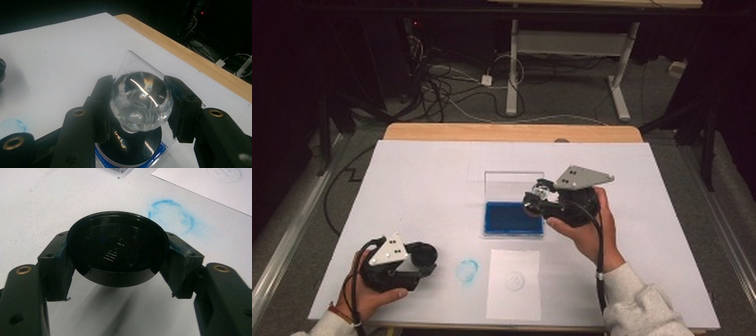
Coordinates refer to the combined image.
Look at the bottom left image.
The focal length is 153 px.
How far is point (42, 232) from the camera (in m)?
0.16
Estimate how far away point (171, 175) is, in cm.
19.0
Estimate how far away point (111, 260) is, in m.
0.09
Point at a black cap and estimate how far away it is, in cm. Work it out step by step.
Location: (117, 248)
Endpoints: (67, 249), (167, 249)
Span in the image = 167 − 67 = 100 px
Physical span ≈ 5.7 cm
Distance = focal length × physical span ÷ span in the image = 153 × 5.7 ÷ 100 = 8.7 cm
